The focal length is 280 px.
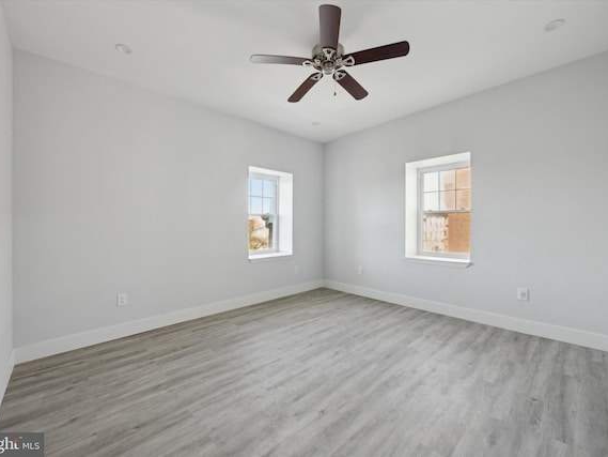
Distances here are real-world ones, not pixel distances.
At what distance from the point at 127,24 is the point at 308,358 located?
3144 mm

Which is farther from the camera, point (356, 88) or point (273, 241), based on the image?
point (273, 241)

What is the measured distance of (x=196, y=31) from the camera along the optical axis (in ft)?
7.52

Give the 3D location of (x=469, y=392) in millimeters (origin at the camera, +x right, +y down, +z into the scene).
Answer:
(1201, 1182, 1965)

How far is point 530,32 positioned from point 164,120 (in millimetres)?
3735

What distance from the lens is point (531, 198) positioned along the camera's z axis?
2.94 m

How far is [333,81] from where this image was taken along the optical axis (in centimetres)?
301

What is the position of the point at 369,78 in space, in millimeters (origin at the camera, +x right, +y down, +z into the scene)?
(706, -1605, 2953)

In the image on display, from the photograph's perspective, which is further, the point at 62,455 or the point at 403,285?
the point at 403,285

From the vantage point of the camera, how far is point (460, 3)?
197cm

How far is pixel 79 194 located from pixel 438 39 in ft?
11.9

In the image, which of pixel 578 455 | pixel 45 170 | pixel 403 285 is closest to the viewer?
pixel 578 455

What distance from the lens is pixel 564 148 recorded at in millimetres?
2735

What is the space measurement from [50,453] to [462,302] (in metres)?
3.89

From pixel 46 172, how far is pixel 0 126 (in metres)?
0.62

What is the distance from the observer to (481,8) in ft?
6.56

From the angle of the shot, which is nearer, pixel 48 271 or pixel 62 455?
pixel 62 455

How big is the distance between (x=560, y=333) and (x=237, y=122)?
15.1ft

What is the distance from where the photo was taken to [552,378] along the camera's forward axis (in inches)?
83.5

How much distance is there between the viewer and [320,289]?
5149 millimetres

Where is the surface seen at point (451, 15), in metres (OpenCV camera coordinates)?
(1.13, -1.62, 2.07)

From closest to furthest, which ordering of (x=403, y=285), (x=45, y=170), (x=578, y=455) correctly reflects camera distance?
(x=578, y=455)
(x=45, y=170)
(x=403, y=285)

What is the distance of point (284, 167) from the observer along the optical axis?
4.67 metres
